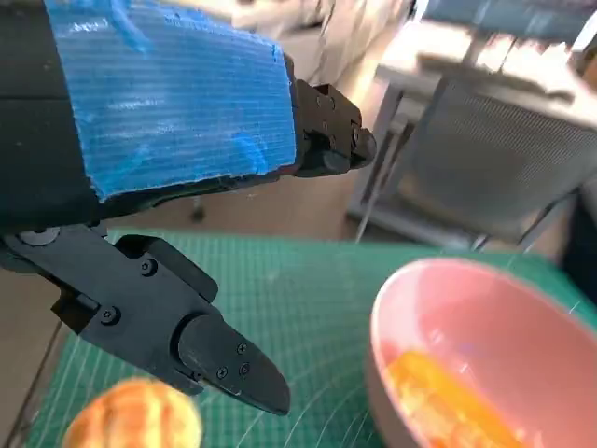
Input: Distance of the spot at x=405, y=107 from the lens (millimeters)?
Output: Approx. 1040 mm
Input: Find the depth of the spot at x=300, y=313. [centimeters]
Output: Approx. 37.4 cm
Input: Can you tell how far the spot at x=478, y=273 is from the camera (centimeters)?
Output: Approx. 32.6 cm
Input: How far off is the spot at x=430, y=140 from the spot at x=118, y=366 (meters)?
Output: Approx. 0.884 m
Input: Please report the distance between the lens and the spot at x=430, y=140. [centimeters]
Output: Approx. 94.7 cm
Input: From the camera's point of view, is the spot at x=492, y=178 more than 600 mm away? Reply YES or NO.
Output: YES
